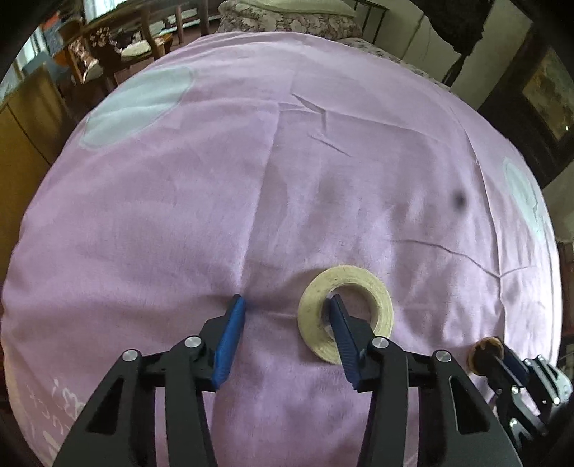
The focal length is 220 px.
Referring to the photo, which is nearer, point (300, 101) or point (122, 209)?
point (122, 209)

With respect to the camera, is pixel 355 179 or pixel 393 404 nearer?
pixel 393 404

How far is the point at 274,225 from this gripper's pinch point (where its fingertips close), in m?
0.047

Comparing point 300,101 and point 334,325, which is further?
point 300,101

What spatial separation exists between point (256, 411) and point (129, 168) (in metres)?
0.193

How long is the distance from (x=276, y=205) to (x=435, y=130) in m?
0.217

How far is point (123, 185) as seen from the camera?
0.427 feet

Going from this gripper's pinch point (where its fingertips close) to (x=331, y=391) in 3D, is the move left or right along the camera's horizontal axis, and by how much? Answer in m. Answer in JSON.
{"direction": "right", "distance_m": 0.024}

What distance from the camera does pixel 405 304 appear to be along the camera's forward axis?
0.404 feet

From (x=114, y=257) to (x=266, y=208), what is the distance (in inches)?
4.27

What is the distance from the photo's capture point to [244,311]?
0.112 meters

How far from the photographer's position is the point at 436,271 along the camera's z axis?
0.132 meters

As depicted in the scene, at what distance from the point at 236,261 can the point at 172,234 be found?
4.5cm

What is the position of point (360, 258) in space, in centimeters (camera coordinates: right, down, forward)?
(4.4, 0.8, 13.0)

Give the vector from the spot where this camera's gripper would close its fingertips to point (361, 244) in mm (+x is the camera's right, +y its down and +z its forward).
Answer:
(46, -35, 3)

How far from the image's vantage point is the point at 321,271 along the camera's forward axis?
125 mm

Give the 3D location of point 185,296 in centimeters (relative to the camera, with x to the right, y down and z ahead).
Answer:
(-5.8, 2.9, 11.3)

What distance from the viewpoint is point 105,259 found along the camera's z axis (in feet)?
0.365

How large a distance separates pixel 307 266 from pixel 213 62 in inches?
11.24

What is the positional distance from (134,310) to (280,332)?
89mm

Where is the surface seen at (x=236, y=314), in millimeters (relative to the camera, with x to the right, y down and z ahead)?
(-25, 33, 99)

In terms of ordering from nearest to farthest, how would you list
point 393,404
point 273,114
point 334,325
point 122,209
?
1. point 393,404
2. point 334,325
3. point 122,209
4. point 273,114

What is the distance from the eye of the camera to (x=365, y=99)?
0.191 metres

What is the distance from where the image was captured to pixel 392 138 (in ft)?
0.561

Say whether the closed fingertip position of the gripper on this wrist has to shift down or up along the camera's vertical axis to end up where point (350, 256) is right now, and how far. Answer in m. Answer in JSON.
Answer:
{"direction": "up", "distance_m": 0.028}

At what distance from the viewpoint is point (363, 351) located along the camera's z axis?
72mm

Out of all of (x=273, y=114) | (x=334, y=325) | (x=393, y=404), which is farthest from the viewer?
(x=273, y=114)
